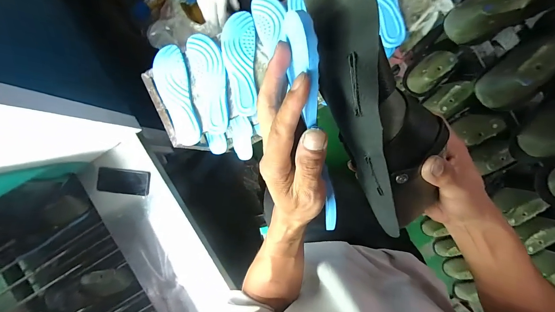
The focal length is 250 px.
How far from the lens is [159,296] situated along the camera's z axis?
2.529 ft

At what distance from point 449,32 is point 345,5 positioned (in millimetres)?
388

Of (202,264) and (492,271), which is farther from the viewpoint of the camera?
(202,264)

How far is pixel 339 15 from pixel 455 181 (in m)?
0.193

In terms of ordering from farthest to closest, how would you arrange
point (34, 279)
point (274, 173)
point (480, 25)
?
1. point (34, 279)
2. point (480, 25)
3. point (274, 173)

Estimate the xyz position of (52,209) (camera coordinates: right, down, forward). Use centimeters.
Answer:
(-74.2, 17.5, 81.9)

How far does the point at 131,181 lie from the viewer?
2.523ft

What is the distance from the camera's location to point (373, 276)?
1.229 feet

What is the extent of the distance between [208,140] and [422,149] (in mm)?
674

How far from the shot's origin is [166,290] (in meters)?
0.758

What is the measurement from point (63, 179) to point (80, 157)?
0.108 metres

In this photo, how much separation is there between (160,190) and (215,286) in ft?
1.550

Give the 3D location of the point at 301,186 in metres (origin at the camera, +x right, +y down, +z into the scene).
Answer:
(0.022, 0.027, 0.227)

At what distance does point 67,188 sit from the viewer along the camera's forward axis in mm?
806

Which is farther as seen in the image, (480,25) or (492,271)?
(480,25)

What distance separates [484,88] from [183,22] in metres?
0.942

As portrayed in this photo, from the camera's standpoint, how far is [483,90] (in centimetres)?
43.7

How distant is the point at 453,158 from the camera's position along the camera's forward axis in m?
0.276

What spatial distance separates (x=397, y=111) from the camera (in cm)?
21.0

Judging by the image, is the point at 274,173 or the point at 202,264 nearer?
the point at 274,173

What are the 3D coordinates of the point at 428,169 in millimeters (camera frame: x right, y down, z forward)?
(141, 13, 232)

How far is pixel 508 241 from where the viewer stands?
0.927 feet

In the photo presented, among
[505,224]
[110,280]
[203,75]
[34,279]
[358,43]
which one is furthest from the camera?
[34,279]
